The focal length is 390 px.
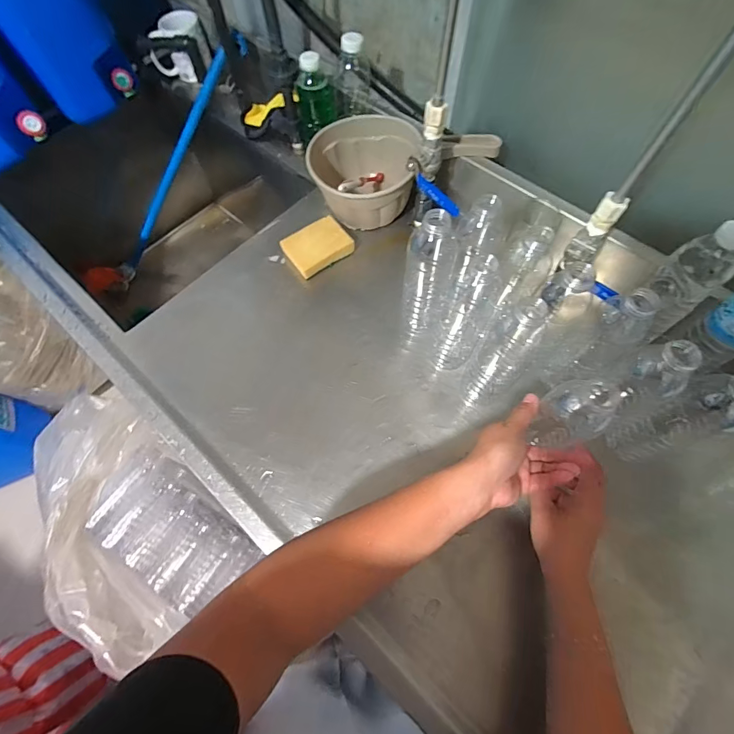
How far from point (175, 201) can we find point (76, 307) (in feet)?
2.038

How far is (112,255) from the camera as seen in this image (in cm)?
111.7

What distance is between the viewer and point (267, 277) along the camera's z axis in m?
0.651

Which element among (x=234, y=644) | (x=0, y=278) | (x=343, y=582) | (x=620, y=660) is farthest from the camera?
(x=0, y=278)

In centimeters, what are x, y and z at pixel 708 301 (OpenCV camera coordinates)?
(41.9, -8.1, 48.1)

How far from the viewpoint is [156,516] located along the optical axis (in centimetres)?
84.2

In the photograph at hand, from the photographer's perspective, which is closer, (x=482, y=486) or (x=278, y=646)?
(x=278, y=646)

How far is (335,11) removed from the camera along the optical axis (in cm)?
75.5

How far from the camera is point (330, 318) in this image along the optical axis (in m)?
0.622

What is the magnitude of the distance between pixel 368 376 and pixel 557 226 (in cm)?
35.1

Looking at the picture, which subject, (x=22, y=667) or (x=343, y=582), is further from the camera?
(x=22, y=667)

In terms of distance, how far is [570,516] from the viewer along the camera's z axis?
409mm

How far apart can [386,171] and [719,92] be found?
50.1 centimetres

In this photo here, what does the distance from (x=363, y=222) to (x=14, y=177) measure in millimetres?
793

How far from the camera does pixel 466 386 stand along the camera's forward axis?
22.16 inches

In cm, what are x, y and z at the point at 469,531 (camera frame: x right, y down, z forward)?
(12.6, 20.2, 48.0)

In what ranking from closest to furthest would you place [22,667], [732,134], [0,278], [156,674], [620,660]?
1. [156,674]
2. [620,660]
3. [732,134]
4. [22,667]
5. [0,278]

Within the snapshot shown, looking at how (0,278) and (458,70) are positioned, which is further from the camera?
(0,278)

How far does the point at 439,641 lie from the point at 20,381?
1342mm

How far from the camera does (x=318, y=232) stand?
2.112ft

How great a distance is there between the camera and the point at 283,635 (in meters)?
0.296

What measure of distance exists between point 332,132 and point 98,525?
3.056ft

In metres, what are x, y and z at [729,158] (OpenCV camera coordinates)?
(0.563, -0.324, 0.610)
